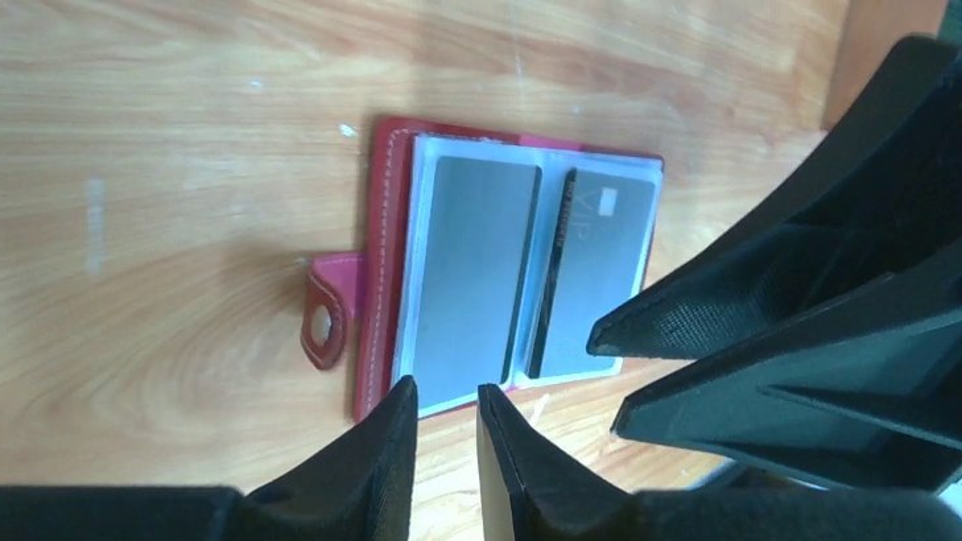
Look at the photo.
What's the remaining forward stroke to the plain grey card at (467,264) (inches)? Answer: That'd be 2.3 in.
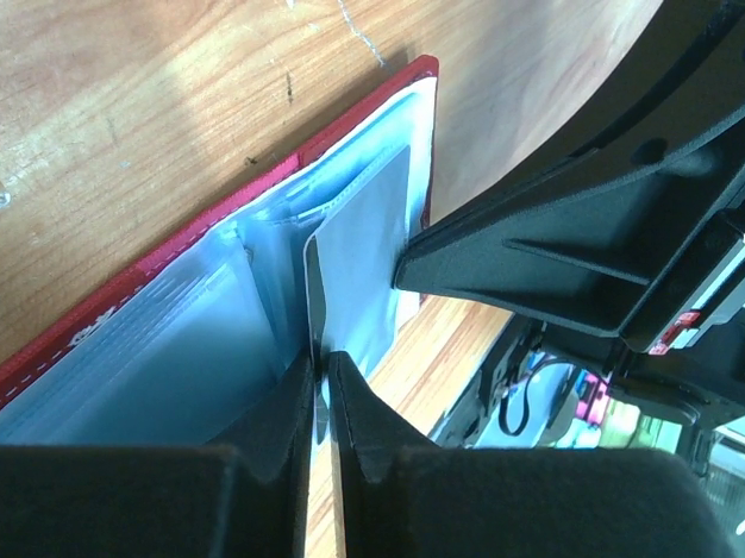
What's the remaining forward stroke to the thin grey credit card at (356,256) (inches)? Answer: That'd be 0.9 in.
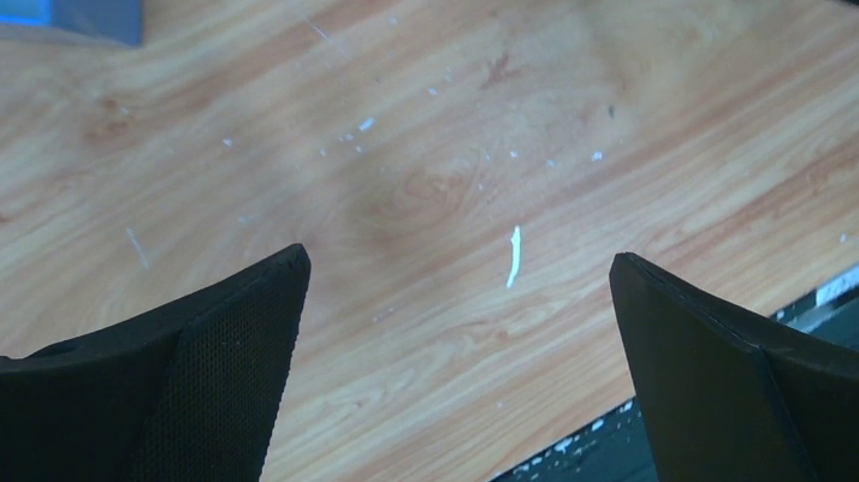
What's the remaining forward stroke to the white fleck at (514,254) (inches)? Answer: That'd be 3.1 in.
